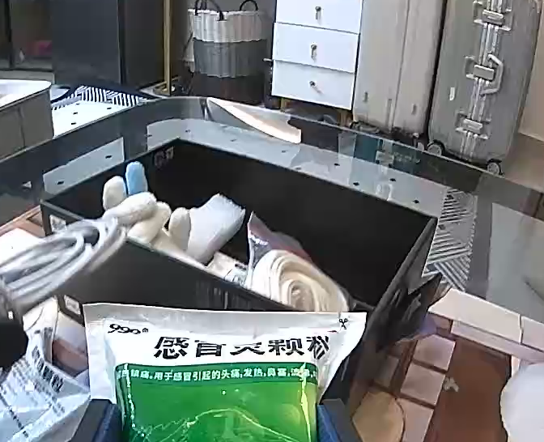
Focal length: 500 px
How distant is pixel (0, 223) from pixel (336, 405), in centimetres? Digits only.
35
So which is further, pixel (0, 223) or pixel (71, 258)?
pixel (0, 223)
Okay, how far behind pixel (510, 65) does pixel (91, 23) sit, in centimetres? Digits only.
60
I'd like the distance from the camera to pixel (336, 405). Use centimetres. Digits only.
11
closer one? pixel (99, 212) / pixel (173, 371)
pixel (173, 371)
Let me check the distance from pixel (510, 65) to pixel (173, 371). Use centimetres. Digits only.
180
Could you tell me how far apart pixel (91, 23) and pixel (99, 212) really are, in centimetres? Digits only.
225
